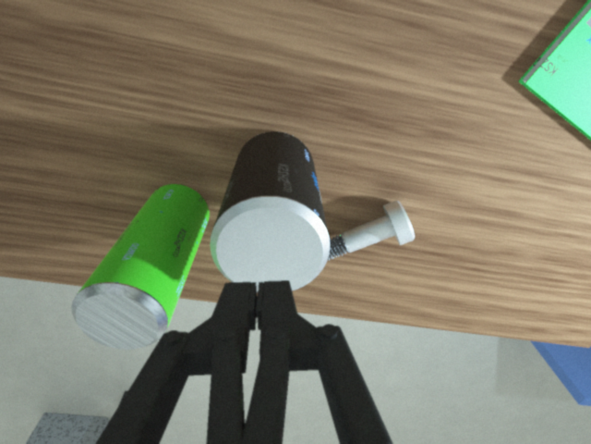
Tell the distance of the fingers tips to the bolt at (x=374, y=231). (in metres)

0.188 m

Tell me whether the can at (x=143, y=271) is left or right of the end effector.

left

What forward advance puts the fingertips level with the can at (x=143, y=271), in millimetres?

64 mm

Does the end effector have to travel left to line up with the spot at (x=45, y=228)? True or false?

true

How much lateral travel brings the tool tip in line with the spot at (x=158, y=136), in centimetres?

8.9 cm left

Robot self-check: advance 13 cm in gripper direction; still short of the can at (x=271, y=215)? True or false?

false

